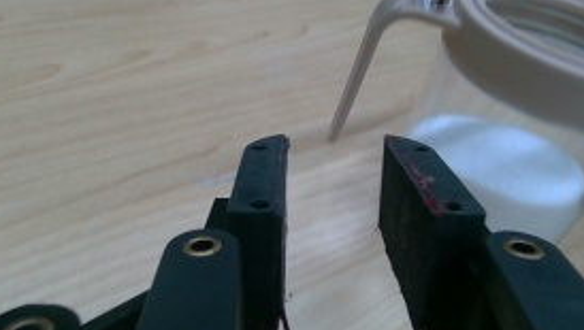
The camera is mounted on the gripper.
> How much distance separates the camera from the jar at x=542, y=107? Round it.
about 14 cm
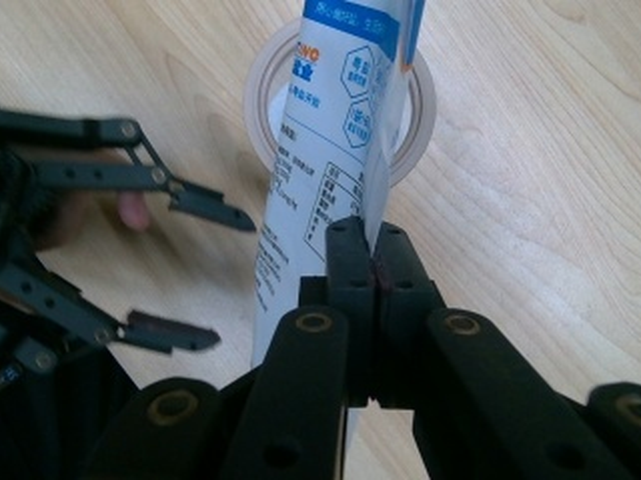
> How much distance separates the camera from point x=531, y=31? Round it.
about 27 cm
